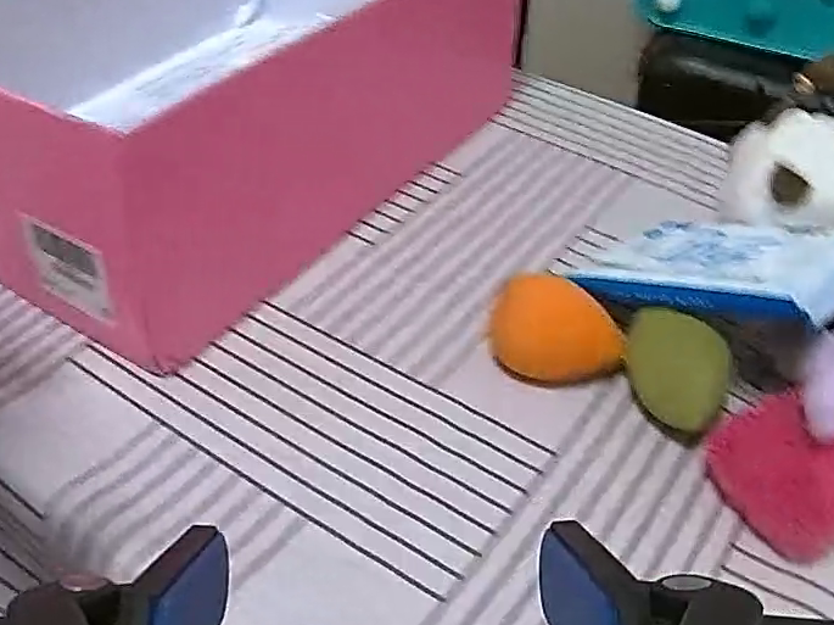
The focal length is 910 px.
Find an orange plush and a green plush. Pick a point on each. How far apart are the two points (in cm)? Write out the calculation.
Orange plush: pixel (554, 328), depth ≈ 33.4 cm
Green plush: pixel (682, 367), depth ≈ 32.0 cm
Offset across the image ≈ 4.8 cm
Depth offset = 33.4 − 32.0 = 1.4 cm
Distance = √(offset across the image² + depth offset²) = √(4.8² + 1.4²) = 5.0 cm
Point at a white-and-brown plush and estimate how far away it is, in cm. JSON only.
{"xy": [810, 163], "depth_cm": 35.4}
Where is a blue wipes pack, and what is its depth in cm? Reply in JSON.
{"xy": [737, 267], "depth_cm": 32.1}
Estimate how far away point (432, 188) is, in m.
0.454
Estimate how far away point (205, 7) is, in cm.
55.5
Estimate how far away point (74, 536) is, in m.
0.292
